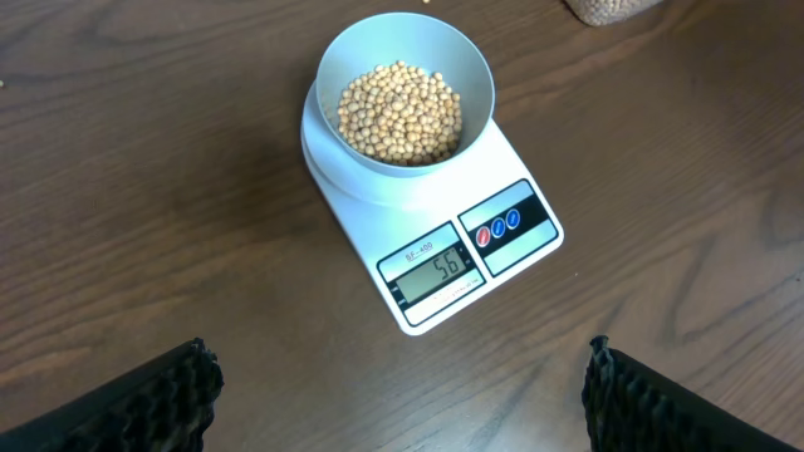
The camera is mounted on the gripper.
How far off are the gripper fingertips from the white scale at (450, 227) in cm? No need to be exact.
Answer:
22
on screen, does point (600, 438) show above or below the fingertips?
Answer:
below
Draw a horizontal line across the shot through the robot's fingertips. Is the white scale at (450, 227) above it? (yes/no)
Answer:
yes
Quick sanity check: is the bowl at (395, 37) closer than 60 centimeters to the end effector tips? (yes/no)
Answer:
yes
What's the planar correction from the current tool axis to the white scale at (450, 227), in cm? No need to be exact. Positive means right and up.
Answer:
[3, -7]
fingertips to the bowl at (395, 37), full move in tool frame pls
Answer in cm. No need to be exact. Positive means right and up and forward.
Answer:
[-1, 7, 26]
